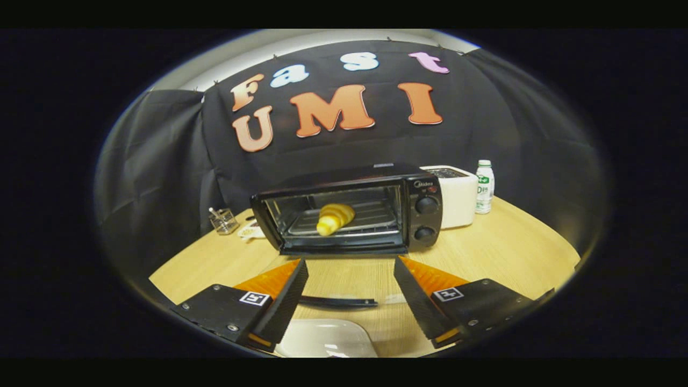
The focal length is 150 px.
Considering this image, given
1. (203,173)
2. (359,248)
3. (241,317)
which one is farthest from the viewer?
(203,173)

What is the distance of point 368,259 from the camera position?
0.364 meters

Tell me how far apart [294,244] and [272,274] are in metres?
0.330

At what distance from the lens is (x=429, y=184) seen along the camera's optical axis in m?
0.229

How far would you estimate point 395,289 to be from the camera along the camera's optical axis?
0.246 m

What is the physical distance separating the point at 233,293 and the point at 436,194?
0.342 meters

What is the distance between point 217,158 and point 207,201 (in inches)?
12.58

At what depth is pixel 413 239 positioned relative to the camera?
0.975ft

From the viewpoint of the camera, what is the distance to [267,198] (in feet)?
1.139

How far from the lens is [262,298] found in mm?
71

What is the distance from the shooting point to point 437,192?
8.95 inches

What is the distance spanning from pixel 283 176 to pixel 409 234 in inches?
31.80

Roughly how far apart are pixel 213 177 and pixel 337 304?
107.1 cm

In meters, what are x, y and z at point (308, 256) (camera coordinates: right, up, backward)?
(-0.045, -0.129, -0.405)

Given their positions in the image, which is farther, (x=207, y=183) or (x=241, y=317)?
(x=207, y=183)

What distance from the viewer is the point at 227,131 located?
28.63 inches

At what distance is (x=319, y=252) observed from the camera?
0.400 m

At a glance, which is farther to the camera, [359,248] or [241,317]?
[359,248]

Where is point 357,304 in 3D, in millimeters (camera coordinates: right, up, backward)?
(62, -179, -228)

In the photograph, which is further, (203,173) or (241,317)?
(203,173)

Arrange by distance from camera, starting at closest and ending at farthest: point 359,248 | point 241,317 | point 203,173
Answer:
point 241,317 < point 359,248 < point 203,173

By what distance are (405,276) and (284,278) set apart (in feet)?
0.346

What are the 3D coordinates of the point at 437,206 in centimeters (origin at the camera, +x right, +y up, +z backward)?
(24.1, 0.6, -23.9)
